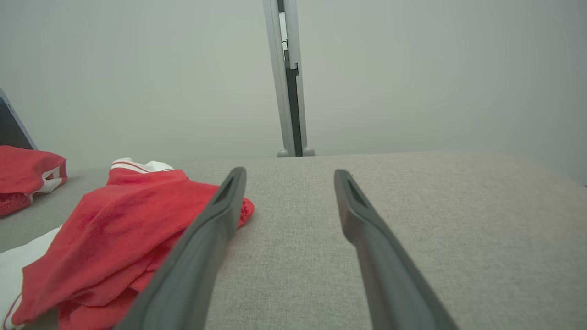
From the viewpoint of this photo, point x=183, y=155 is 771 mm away.
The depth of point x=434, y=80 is 585 mm.
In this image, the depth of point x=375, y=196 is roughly 276 mm.
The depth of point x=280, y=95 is 650 mm.
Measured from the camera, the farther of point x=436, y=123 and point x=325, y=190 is point x=436, y=123.
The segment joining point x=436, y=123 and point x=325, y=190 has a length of 519 mm.
